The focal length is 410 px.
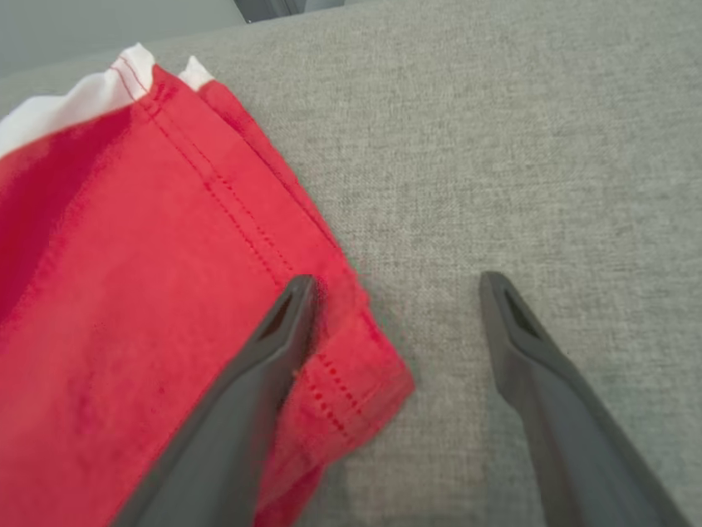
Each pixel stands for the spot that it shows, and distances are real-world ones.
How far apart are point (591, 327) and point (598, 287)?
1.2cm

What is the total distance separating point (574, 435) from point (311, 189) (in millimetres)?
107

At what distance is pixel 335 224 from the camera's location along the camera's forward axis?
5.32 inches

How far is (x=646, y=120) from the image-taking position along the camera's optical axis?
12.5 cm

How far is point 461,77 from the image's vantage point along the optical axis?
150 millimetres

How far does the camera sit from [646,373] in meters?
0.098

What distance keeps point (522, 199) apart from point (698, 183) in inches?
2.03

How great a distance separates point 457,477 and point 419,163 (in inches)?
3.74

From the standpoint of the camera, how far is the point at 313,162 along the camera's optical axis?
5.86 inches

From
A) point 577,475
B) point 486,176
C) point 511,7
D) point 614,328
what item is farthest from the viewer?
point 511,7

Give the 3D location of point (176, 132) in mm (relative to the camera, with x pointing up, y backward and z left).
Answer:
(50, -161, 67)

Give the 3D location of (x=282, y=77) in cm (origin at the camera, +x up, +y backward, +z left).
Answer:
(7.8, -17.2, 2.9)

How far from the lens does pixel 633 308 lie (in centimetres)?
10.4

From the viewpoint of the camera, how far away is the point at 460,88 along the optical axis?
0.149m

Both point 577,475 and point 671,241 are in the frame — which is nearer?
point 577,475

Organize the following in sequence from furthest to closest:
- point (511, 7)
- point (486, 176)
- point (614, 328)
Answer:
point (511, 7) → point (486, 176) → point (614, 328)

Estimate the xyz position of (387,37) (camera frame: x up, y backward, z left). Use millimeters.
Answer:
(93, -167, -15)

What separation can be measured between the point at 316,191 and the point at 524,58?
3.64 inches

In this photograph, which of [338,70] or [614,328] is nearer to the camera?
[614,328]

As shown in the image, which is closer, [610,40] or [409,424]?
[409,424]

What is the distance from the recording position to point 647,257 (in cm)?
10.8

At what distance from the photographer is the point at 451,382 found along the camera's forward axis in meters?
0.108
